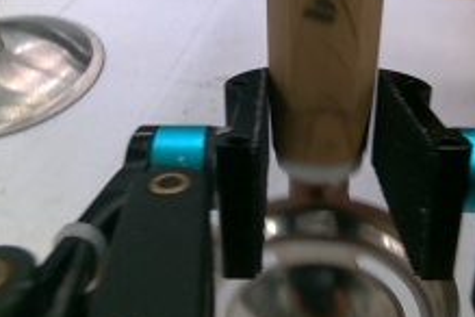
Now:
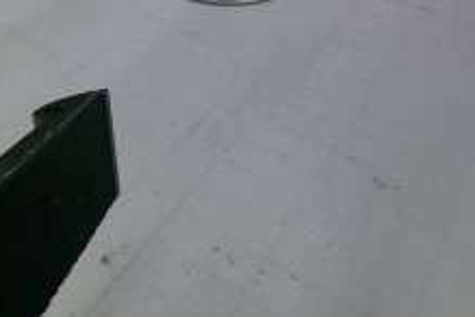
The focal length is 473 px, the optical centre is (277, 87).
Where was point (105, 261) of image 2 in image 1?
out of view
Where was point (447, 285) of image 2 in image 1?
out of view
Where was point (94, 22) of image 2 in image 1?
out of view
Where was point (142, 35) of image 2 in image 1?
out of view
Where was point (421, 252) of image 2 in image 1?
out of view
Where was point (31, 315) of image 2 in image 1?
on the gripper
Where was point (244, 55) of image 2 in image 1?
[4, 215]
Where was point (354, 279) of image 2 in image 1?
out of view
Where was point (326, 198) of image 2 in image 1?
out of view
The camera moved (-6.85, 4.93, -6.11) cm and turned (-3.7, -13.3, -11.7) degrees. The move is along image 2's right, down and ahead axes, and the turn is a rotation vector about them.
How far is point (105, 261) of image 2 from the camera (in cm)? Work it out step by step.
Same point in image 1: out of view, so can't triangulate
Estimated depth ≈ 22.3 cm
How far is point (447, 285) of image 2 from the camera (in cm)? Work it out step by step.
Same point in image 1: out of view, so can't triangulate
Estimated depth ≈ 22.3 cm
